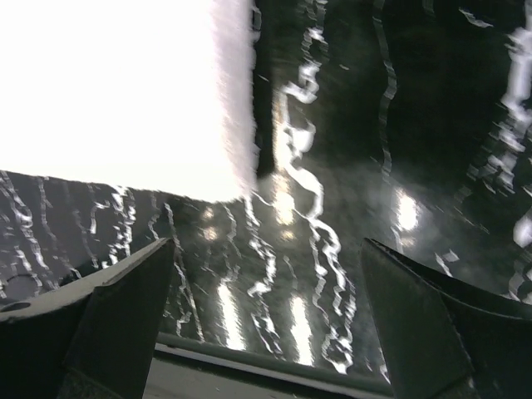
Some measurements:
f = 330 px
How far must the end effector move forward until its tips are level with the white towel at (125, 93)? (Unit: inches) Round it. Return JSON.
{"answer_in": 5}
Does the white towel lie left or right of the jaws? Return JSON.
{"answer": "left"}
